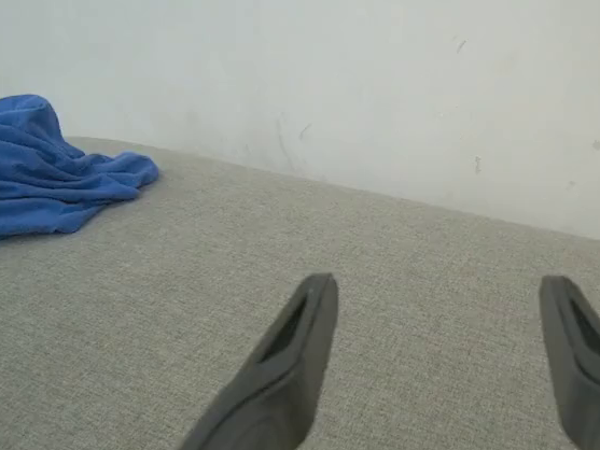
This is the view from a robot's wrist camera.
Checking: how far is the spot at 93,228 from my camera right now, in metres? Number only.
0.461
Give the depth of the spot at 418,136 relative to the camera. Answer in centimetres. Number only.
59.4
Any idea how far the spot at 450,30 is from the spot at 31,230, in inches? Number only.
15.7
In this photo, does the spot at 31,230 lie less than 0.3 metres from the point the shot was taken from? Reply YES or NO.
NO.
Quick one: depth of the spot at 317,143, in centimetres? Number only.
68.3
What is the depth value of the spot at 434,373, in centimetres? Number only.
28.5
